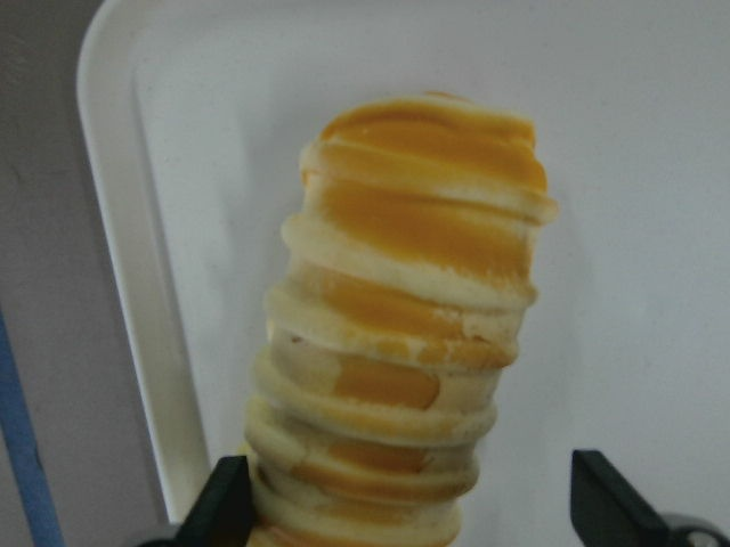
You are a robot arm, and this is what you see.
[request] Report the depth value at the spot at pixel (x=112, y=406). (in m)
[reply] around 0.170 m
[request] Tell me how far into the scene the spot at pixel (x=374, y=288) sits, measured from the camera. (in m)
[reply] around 0.117 m
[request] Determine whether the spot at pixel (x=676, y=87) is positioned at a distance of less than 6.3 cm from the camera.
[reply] no
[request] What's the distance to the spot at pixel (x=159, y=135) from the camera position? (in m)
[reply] around 0.150 m
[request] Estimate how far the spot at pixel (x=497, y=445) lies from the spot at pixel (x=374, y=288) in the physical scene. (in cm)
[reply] around 8.6 cm
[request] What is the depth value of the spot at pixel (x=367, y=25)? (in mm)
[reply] around 145 mm
